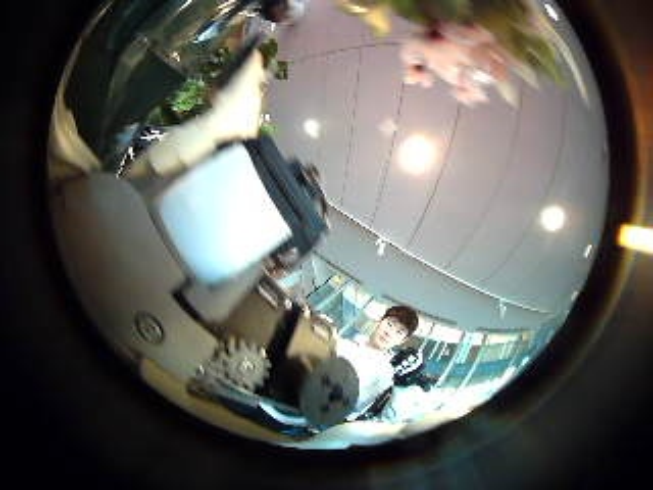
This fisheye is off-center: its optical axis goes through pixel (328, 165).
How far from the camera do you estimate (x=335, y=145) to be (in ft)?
7.427

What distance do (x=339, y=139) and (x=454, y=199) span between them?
1592 mm

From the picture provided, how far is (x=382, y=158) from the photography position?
69.35 inches

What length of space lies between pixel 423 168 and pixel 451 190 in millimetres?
372

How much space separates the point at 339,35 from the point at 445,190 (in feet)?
7.637

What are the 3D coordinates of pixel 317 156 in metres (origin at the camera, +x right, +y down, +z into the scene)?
(-0.202, -0.165, 2.612)

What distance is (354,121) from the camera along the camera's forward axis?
1.939 m

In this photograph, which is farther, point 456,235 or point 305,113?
point 305,113

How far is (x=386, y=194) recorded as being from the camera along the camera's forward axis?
1.820 m

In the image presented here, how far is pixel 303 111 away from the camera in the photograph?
2.634 meters

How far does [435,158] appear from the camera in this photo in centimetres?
132.3

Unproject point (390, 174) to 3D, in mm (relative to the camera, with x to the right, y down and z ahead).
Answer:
(717, 101, 1728)

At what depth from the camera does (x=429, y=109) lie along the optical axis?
1.259m

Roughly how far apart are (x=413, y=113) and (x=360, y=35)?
1185mm

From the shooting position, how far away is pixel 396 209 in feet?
5.742

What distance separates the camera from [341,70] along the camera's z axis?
1871mm

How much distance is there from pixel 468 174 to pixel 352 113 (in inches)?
58.88

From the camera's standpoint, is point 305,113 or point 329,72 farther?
point 305,113

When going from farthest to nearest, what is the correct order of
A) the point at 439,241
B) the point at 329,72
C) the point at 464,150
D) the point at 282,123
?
the point at 282,123 → the point at 329,72 → the point at 439,241 → the point at 464,150

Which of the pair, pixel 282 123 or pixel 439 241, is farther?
pixel 282 123

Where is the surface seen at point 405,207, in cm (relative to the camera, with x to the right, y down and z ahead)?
(88.8, 48.4, 166.5)

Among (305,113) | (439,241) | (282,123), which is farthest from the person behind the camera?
(282,123)

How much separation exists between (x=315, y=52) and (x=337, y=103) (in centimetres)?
101.0
